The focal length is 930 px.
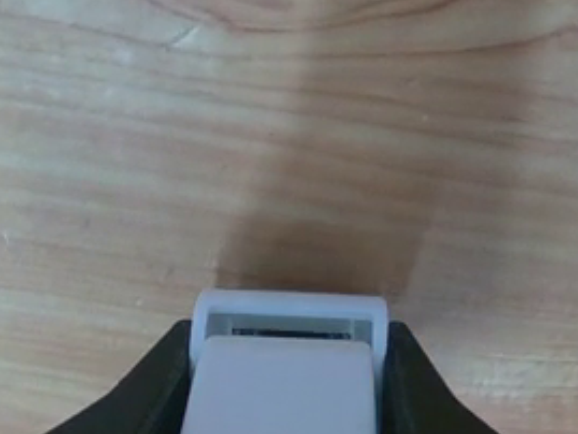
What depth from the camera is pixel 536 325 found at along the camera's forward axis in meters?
0.15

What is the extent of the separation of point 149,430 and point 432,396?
0.03 meters

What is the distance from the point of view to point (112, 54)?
0.13m

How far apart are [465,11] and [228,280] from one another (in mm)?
60

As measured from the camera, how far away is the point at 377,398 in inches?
4.62

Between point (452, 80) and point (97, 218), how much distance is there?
0.06 metres

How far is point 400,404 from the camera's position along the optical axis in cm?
10.6

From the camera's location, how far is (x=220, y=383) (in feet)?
0.38

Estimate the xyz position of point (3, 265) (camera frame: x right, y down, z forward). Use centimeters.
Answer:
(-4.9, 0.8, 16.0)

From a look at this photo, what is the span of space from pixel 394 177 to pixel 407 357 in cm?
3.0

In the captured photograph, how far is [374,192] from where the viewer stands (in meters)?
0.14

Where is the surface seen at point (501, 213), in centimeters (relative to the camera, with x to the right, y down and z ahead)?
(3.3, 0.0, 14.1)

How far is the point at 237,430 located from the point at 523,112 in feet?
0.20

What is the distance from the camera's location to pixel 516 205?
14.0 centimetres

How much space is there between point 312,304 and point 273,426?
29mm

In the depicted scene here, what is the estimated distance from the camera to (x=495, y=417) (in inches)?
6.55

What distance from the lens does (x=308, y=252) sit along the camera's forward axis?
0.15 meters

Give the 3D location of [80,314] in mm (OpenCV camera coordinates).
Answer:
(-36, 17, 165)
